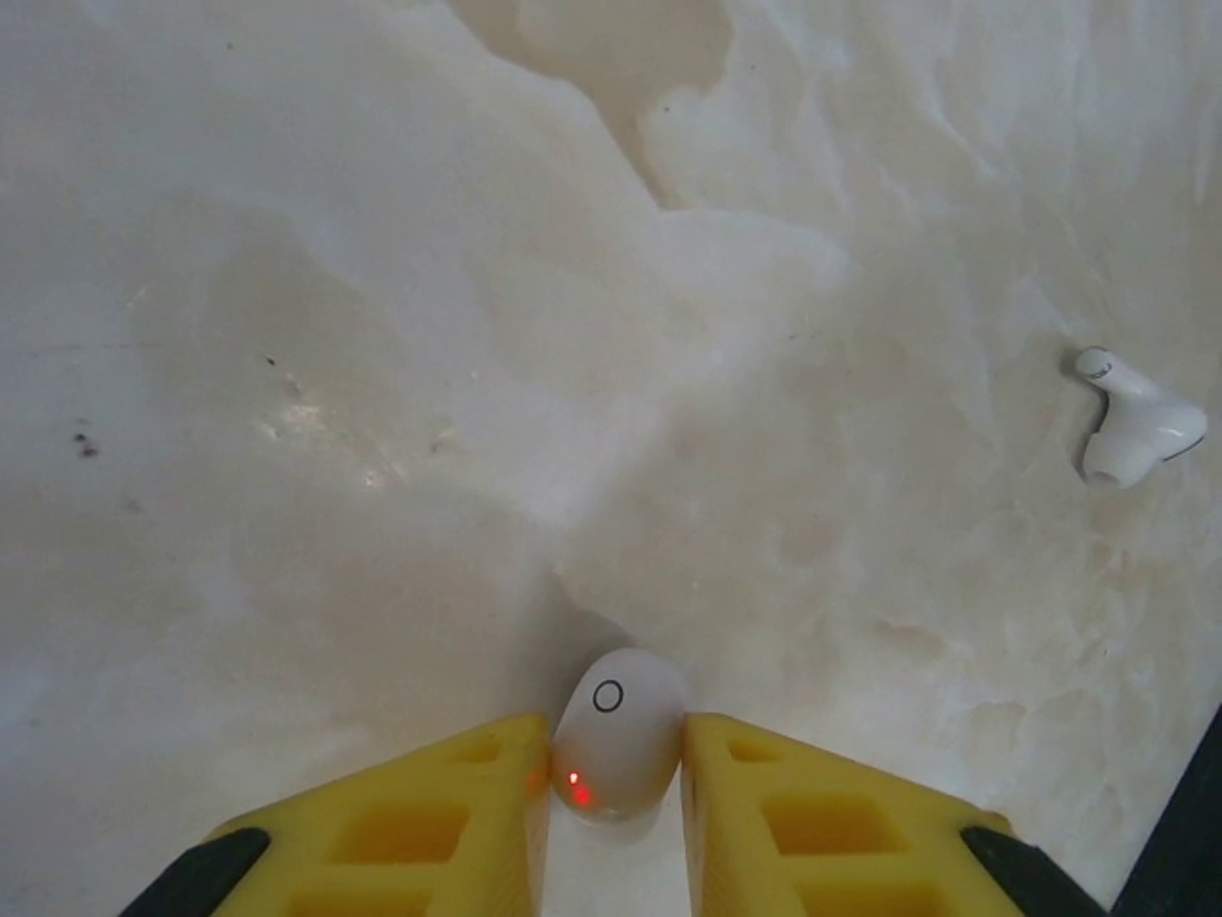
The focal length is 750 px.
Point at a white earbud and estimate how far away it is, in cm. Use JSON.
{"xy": [615, 732], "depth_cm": 9.1}
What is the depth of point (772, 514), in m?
0.112
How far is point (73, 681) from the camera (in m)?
0.070
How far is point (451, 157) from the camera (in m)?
0.079
